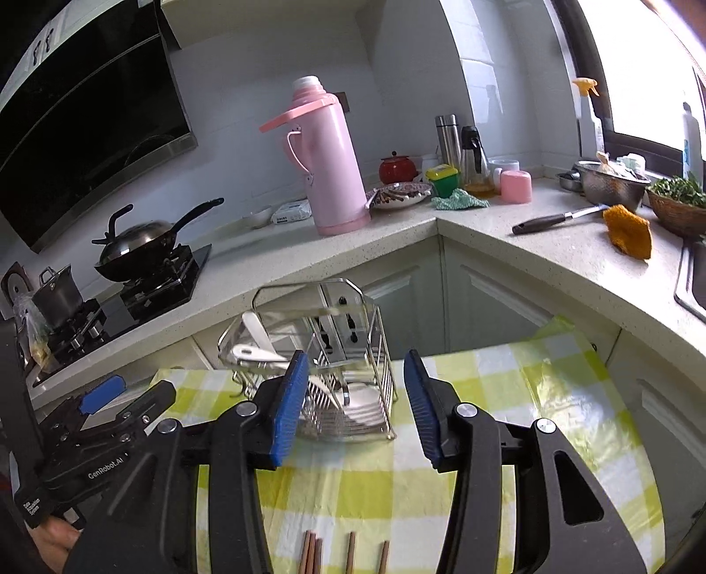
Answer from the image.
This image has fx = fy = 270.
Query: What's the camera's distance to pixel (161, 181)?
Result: Maybe 77.3 cm.
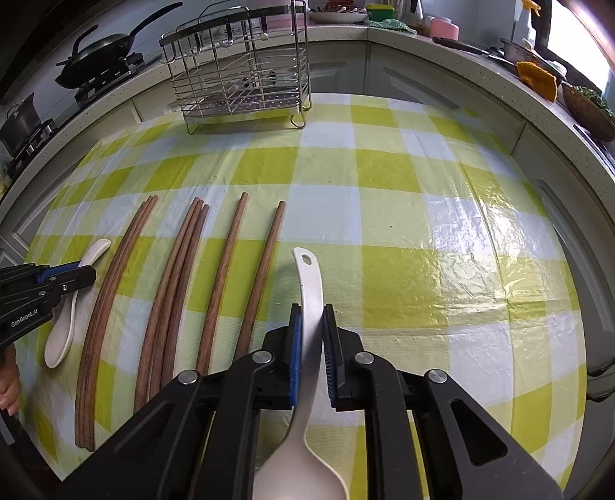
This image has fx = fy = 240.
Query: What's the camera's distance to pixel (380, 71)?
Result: Maybe 45.9 cm.
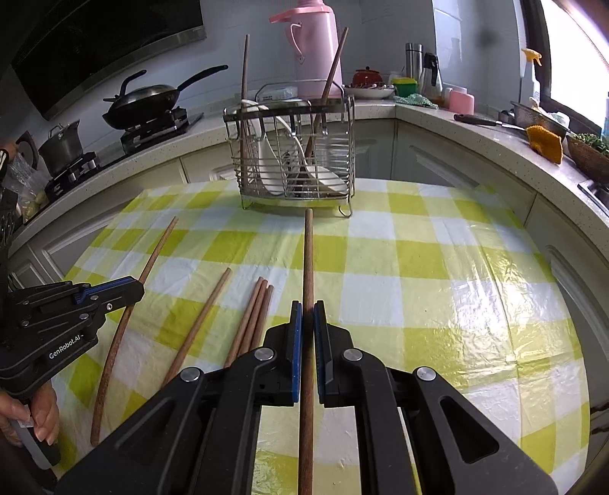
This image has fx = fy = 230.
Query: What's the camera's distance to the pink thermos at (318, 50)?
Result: Maybe 45.0 cm.
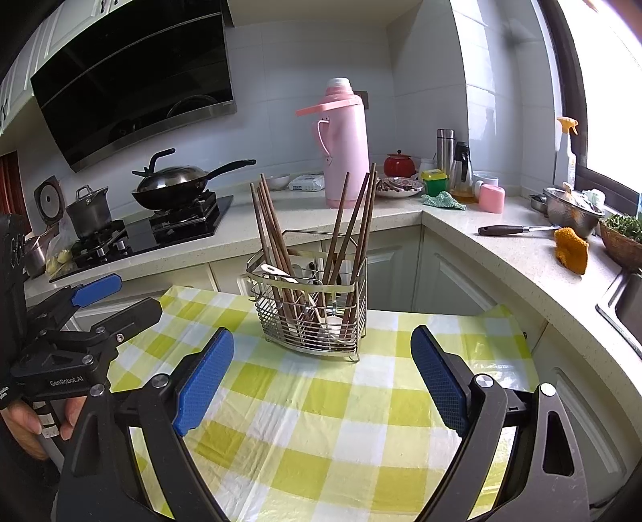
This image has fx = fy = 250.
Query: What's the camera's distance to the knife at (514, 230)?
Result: Maybe 43.3 cm.
